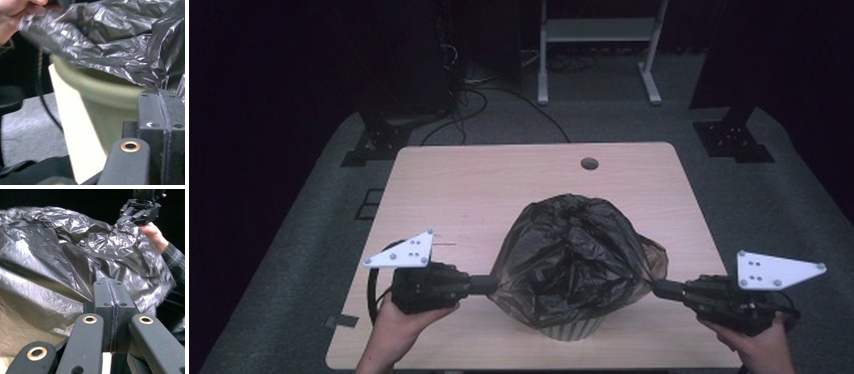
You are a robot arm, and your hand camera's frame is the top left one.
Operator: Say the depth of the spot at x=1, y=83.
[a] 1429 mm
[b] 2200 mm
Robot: a
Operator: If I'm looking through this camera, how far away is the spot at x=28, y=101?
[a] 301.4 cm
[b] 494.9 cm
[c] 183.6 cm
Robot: c
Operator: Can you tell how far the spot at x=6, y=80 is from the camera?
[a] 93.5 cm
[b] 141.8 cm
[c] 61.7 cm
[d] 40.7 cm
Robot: b
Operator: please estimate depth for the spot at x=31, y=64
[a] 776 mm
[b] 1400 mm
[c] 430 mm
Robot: b
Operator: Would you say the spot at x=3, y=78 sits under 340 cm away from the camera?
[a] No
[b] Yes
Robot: b
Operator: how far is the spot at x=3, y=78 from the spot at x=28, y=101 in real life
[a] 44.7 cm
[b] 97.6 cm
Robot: a
